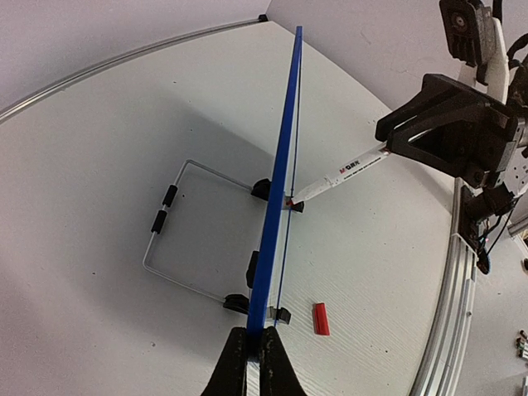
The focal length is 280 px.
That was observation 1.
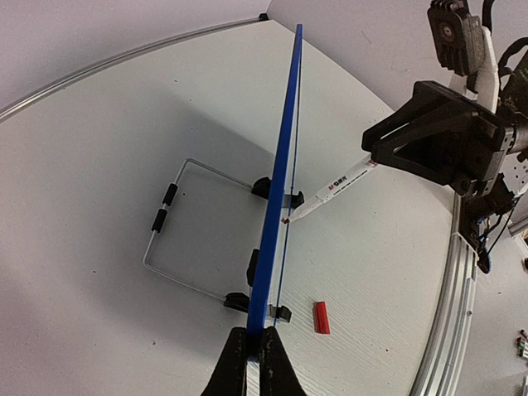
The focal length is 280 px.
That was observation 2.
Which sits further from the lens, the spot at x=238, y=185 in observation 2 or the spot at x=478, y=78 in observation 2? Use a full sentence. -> Looking at the spot at x=478, y=78 in observation 2 and the spot at x=238, y=185 in observation 2, the one further back is the spot at x=238, y=185 in observation 2.
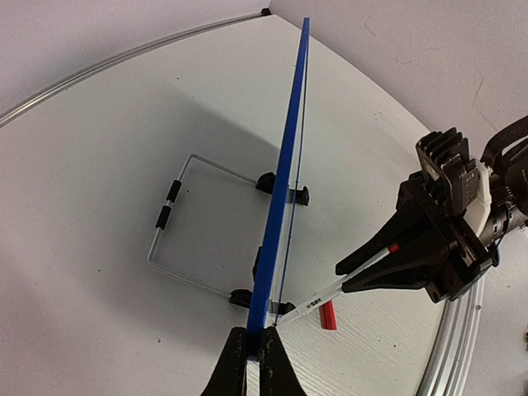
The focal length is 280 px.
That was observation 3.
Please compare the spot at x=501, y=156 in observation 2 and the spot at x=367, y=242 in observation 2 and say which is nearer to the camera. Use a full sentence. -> From the camera's viewpoint, the closer of the spot at x=501, y=156 in observation 2 and the spot at x=367, y=242 in observation 2 is the spot at x=501, y=156 in observation 2.
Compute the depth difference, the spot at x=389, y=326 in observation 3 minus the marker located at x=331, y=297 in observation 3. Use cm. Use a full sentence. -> The extra depth of the spot at x=389, y=326 in observation 3 over the marker located at x=331, y=297 in observation 3 is 13.0 cm.
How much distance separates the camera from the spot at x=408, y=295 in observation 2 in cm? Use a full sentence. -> The camera sees the spot at x=408, y=295 in observation 2 at a depth of 39.9 cm.
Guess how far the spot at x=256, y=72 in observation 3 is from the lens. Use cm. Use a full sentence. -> The spot at x=256, y=72 in observation 3 lies at roughly 52.0 cm from the camera.
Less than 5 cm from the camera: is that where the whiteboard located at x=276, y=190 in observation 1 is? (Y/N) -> N
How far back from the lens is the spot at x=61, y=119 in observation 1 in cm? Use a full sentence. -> The spot at x=61, y=119 in observation 1 lies at roughly 32.3 cm from the camera.
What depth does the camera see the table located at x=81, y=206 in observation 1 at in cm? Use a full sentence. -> From the lens, the table located at x=81, y=206 in observation 1 is about 28.1 cm away.
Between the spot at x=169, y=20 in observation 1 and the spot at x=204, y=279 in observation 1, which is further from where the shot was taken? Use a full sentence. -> Between the spot at x=204, y=279 in observation 1 and the spot at x=169, y=20 in observation 1, the greater distance from the camera belongs to the spot at x=169, y=20 in observation 1.
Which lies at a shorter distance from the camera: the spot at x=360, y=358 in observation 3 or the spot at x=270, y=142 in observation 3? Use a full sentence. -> Of the spot at x=360, y=358 in observation 3 and the spot at x=270, y=142 in observation 3, the one in front from the camera's view is the spot at x=360, y=358 in observation 3.
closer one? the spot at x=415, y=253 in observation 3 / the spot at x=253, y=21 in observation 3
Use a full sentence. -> Measured from the camera, the closer of the spot at x=415, y=253 in observation 3 and the spot at x=253, y=21 in observation 3 is the spot at x=415, y=253 in observation 3.
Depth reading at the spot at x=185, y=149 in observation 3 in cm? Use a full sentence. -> The spot at x=185, y=149 in observation 3 is at a depth of 37.2 cm.
